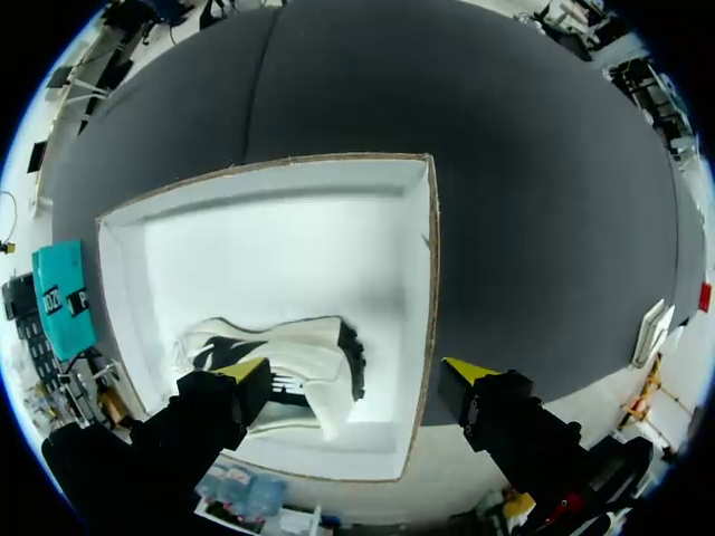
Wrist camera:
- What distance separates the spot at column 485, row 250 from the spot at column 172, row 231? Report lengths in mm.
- Looks like 392 millimetres.
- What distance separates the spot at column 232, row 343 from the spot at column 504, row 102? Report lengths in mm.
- Looks like 424 millimetres.
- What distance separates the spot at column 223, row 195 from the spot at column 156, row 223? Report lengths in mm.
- Looks like 148 millimetres.
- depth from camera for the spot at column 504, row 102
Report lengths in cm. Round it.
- I'd say 19 centimetres.
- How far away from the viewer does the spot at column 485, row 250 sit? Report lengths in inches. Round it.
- It's roughly 9 inches from the lens.
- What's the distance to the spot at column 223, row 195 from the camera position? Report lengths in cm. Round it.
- Approximately 22 centimetres.
